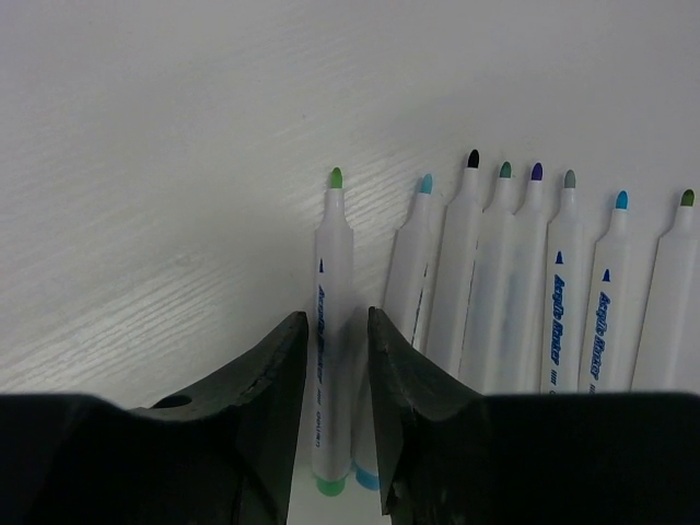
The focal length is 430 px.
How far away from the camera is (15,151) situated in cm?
13.7

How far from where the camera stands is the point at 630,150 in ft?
0.568

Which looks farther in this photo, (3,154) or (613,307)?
(613,307)

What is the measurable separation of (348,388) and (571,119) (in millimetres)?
135

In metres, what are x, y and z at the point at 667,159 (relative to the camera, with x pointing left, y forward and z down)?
(-0.130, 0.176, -0.044)

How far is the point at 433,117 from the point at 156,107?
97 millimetres

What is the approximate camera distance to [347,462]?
6.07 inches

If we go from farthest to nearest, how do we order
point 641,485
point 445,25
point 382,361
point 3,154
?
point 445,25
point 3,154
point 382,361
point 641,485

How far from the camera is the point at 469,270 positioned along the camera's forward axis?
0.158 meters

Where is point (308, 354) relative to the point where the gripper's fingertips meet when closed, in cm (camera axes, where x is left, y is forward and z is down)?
(1.0, 0.4, 1.2)

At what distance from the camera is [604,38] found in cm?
17.1

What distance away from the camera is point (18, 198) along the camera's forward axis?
0.452ft

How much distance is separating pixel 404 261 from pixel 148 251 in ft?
0.289

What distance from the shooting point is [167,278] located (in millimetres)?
146

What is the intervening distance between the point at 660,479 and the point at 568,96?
0.172 metres

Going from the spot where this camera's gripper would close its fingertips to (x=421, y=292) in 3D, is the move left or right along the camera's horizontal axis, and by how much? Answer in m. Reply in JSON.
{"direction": "right", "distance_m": 0.030}

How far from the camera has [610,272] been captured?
0.546 feet

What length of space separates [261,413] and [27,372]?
110 mm

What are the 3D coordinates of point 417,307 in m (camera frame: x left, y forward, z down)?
(-0.024, 0.157, 0.015)

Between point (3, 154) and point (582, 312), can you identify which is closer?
point (3, 154)

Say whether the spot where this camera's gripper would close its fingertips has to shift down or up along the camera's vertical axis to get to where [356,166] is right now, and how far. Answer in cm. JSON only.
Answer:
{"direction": "up", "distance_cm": 5.5}

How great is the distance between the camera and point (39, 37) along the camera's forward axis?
5.43 inches

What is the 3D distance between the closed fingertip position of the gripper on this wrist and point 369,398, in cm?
3.1

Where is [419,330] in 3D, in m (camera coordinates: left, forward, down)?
(-0.025, 0.158, 0.024)

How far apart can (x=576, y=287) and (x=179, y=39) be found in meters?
0.168

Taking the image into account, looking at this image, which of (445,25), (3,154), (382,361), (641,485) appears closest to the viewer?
(641,485)

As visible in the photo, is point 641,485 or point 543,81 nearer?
point 641,485
